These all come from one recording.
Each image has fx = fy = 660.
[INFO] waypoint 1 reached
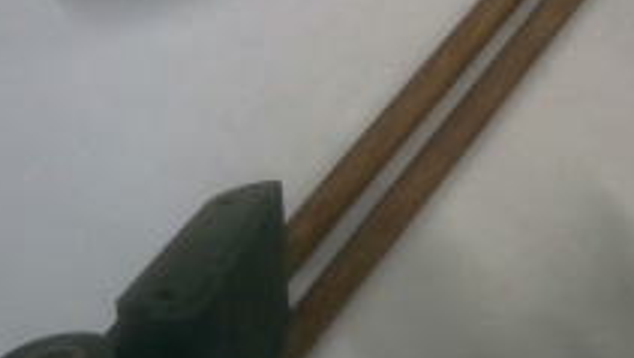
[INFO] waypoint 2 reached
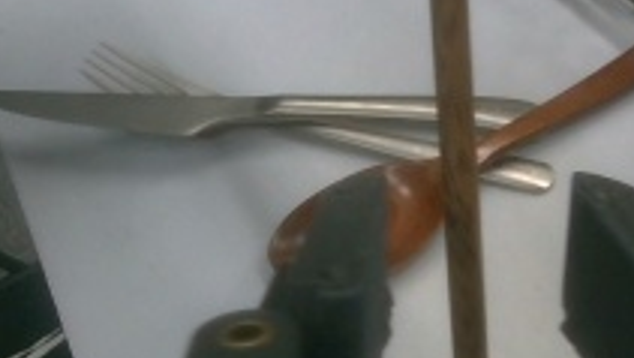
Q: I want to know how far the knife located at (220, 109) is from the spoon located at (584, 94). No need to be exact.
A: 14 cm
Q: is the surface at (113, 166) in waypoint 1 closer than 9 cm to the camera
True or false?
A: false
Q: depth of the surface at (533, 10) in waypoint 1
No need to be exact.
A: 12 cm
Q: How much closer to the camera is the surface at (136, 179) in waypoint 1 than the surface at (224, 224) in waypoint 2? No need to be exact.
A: 13 cm
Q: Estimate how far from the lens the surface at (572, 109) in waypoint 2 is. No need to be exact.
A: 24 cm
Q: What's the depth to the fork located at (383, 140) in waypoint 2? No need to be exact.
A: 25 cm
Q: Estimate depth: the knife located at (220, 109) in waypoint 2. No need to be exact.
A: 27 cm
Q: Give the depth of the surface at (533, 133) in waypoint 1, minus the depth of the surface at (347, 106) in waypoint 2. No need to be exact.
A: -14 cm
